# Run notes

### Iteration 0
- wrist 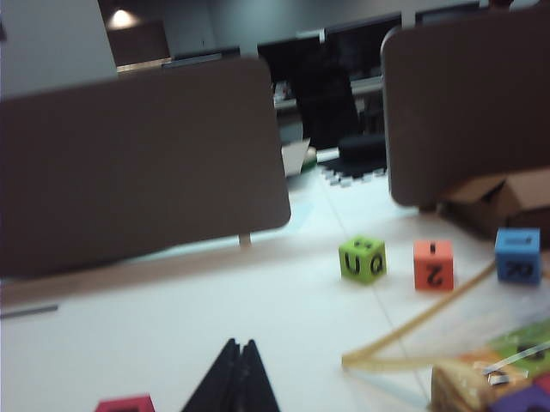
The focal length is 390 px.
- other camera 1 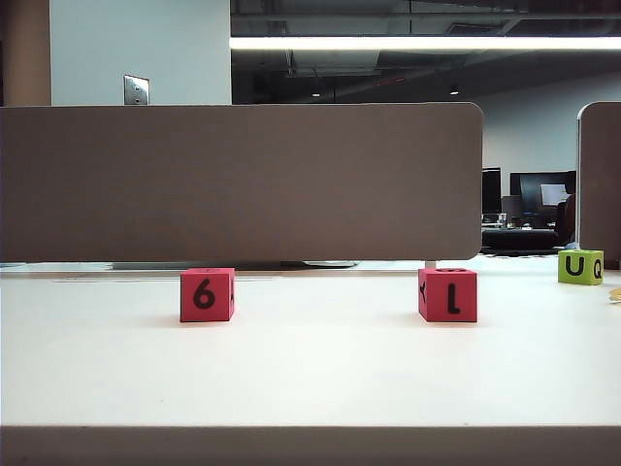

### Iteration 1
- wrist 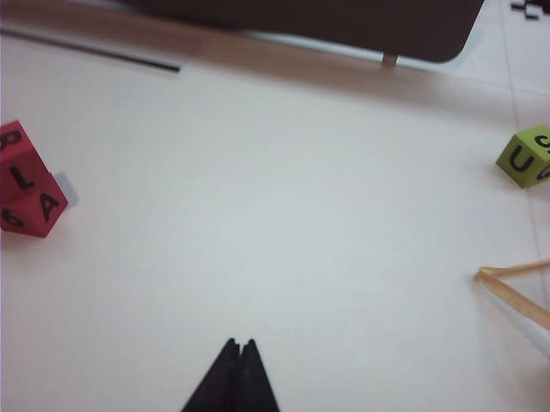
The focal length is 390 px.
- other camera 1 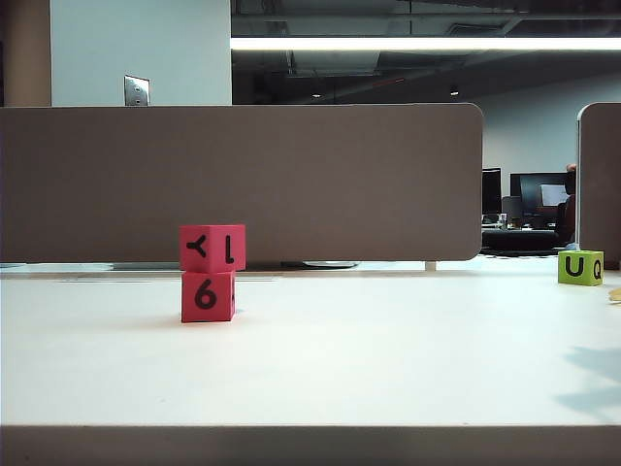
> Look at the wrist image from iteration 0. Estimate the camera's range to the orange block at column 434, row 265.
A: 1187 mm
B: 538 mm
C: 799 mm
B
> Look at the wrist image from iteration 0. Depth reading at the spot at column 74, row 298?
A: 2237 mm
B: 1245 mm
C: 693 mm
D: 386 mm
C
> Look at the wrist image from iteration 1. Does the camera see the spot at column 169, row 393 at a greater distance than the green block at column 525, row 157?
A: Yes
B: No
B
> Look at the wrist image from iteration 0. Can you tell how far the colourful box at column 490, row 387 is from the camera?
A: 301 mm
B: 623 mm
A
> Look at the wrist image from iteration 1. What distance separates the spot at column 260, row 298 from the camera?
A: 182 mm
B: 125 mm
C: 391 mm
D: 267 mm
C
